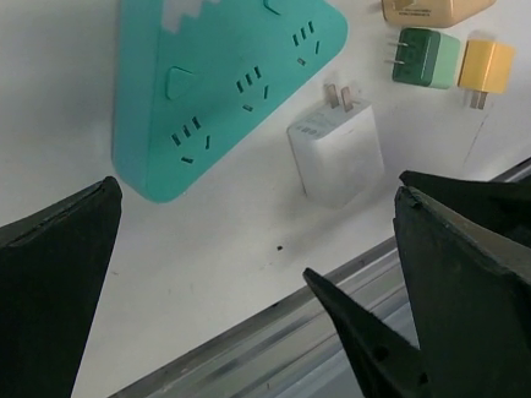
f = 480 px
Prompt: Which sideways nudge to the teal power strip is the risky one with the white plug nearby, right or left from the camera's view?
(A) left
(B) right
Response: (B) right

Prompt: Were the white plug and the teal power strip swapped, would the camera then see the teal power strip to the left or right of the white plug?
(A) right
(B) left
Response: (A) right

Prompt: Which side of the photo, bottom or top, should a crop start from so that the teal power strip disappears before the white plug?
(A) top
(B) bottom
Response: (A) top

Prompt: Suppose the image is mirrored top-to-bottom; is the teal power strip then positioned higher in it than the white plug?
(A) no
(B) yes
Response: (A) no

